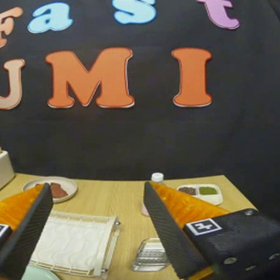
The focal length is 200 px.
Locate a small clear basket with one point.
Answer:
(151, 255)

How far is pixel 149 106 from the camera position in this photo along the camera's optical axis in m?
0.818

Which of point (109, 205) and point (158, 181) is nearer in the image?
point (158, 181)

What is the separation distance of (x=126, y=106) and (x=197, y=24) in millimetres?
527

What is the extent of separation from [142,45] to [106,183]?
2.159 ft

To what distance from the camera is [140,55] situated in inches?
29.89

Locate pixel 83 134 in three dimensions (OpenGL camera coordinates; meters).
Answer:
(-0.242, 0.024, -0.858)

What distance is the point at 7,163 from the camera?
687mm

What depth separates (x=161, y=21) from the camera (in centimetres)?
71.8

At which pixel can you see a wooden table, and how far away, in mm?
[117,201], 679 mm

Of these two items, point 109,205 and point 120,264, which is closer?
point 120,264

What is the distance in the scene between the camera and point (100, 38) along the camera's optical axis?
73.9cm

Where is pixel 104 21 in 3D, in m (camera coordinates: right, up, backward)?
(-0.125, 0.580, -0.715)

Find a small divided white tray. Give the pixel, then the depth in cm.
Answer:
(200, 192), 70.2 cm

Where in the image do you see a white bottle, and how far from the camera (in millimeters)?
(157, 178), 517 millimeters

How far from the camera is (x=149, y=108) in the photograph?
822 millimetres

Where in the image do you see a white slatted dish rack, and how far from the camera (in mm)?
(73, 243), 438 mm

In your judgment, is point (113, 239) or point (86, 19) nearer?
point (113, 239)

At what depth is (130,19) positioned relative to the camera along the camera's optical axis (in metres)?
0.717

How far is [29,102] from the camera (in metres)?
0.819

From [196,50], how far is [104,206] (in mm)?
776

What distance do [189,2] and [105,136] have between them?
2.621 feet
